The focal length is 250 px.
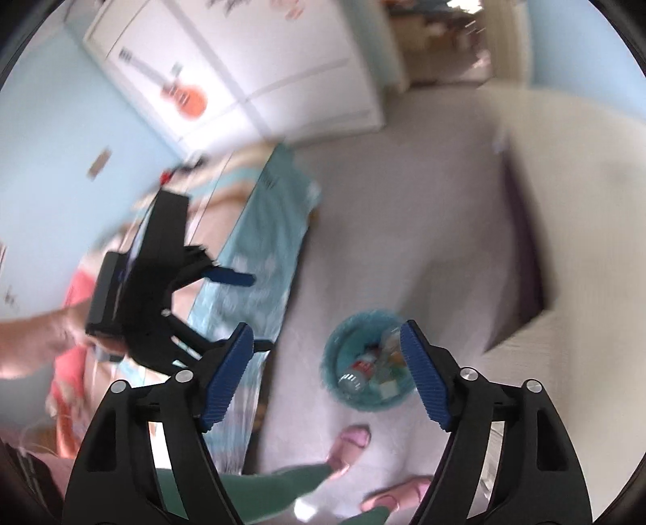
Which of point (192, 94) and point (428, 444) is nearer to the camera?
point (428, 444)

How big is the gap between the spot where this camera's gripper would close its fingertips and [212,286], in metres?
0.610

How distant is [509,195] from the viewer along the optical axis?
0.807 meters

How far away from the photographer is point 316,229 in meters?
1.155

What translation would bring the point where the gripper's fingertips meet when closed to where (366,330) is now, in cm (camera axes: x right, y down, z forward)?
(11.2, 14.4, 51.5)

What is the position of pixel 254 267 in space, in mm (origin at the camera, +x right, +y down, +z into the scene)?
(-228, 15, 782)

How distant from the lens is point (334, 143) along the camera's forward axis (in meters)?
1.473

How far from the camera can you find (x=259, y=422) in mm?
812

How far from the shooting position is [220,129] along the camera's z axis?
165.4cm

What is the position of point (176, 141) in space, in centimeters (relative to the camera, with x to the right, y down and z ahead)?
(-136.0, -111.5, 178.2)

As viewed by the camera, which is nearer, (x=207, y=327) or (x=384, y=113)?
(x=207, y=327)

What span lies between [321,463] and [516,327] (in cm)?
77.9

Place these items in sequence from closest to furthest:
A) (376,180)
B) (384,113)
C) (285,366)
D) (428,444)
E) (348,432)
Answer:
(428,444) → (348,432) → (285,366) → (376,180) → (384,113)

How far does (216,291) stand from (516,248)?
1022mm

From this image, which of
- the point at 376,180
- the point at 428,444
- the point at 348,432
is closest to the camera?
the point at 428,444

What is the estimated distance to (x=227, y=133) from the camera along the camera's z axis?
1.693m

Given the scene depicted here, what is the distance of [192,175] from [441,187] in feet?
3.969

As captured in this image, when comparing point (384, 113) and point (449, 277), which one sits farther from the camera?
point (384, 113)

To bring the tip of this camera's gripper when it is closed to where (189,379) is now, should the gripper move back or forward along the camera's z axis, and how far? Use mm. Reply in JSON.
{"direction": "back", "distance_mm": 57}

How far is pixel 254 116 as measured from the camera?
5.032 ft

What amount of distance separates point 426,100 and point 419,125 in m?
0.357

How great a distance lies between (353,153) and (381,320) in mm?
1068

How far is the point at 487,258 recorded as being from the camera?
75.6cm

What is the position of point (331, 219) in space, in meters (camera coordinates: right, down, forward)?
(0.031, -0.203, 1.150)

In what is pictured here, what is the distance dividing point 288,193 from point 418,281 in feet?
1.949

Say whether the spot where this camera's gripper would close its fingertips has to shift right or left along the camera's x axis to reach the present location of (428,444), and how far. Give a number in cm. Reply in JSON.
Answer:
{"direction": "right", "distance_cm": 31.9}

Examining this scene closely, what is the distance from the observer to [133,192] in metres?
1.570
